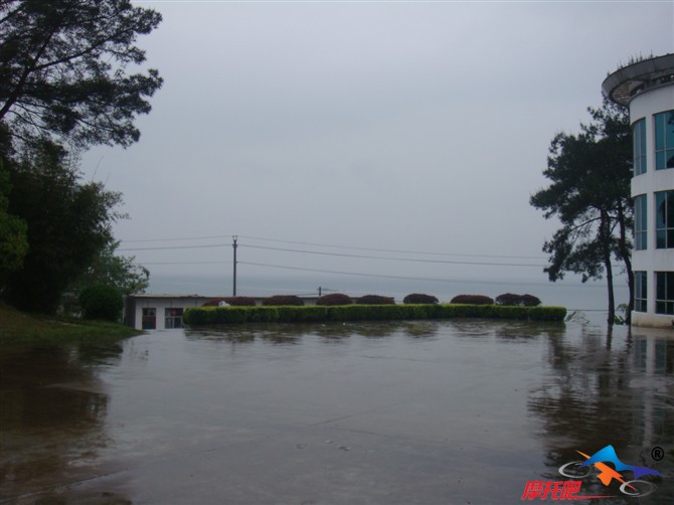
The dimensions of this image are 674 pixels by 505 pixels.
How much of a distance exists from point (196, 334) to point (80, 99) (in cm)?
954

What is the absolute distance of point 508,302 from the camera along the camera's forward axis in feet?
114

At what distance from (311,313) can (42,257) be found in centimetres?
1181

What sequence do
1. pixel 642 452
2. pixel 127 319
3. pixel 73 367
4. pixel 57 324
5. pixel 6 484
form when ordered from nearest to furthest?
pixel 6 484
pixel 642 452
pixel 73 367
pixel 57 324
pixel 127 319

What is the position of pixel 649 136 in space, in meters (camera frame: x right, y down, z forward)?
(13.48, -5.01, 27.83)

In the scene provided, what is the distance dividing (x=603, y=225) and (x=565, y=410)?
110 feet

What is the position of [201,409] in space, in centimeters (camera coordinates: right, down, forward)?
(-188, 218, 895)

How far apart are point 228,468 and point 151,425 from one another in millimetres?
2245

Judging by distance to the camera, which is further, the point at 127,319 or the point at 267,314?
the point at 127,319

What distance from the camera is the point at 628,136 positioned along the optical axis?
127 ft

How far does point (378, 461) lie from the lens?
6398 mm

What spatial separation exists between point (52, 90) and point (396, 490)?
2157 cm

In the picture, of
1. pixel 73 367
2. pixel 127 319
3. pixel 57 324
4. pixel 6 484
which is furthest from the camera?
pixel 127 319

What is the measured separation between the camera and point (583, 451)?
6.82 m

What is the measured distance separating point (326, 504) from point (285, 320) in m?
23.2

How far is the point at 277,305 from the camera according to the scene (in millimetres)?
29500

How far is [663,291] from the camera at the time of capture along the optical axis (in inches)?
1076

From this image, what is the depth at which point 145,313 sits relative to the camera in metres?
41.9

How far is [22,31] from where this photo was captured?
71.6ft

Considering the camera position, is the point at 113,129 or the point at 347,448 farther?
the point at 113,129

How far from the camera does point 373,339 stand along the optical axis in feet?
67.7

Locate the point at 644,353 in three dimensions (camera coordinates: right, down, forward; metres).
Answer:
(8.03, 2.64, 16.84)
